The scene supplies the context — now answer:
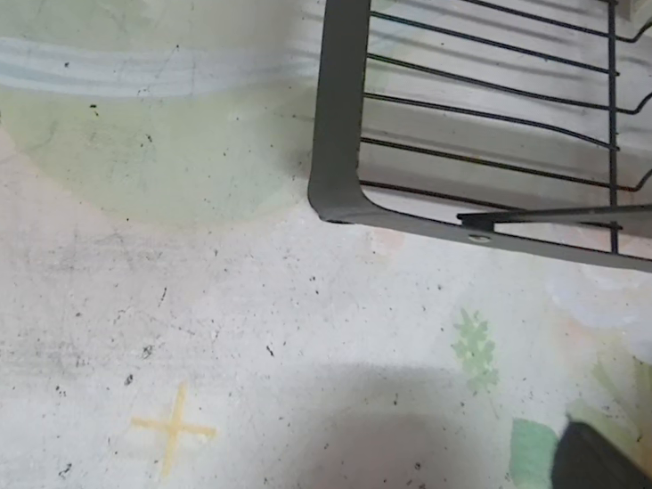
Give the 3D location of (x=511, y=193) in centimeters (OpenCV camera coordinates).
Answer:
(8.9, -2.6, 30.6)

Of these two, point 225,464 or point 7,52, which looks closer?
point 7,52

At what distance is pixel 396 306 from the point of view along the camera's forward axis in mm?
285

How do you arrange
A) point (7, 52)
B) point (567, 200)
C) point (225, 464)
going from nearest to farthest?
point (7, 52) < point (225, 464) < point (567, 200)

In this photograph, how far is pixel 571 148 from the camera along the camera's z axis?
1.053 feet

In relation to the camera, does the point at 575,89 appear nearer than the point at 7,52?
No

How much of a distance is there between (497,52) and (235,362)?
190 mm

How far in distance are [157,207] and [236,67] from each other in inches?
2.63

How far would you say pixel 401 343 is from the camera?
28.6 cm

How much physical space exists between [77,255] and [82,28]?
86mm

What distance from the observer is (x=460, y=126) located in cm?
29.6

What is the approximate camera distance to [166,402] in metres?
0.246

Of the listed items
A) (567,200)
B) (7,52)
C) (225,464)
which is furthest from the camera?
(567,200)

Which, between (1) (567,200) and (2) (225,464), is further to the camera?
(1) (567,200)

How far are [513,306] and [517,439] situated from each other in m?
0.055

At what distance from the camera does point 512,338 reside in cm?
30.8

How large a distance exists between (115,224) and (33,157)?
0.040m

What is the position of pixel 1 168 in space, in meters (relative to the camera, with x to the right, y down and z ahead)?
(-0.126, -0.028, 0.219)

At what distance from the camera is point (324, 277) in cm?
27.1

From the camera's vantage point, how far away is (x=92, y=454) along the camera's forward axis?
0.236 metres

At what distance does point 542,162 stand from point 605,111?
0.166ft

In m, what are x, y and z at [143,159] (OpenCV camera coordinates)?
(-0.076, -0.034, 0.240)

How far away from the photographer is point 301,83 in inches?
10.46
